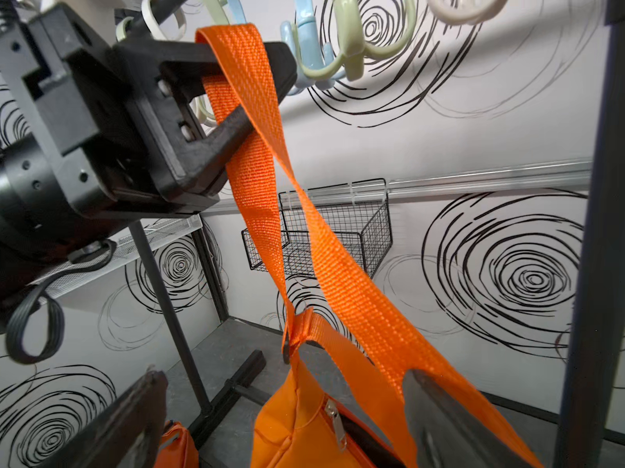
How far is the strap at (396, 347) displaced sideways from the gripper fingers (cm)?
3.9 right

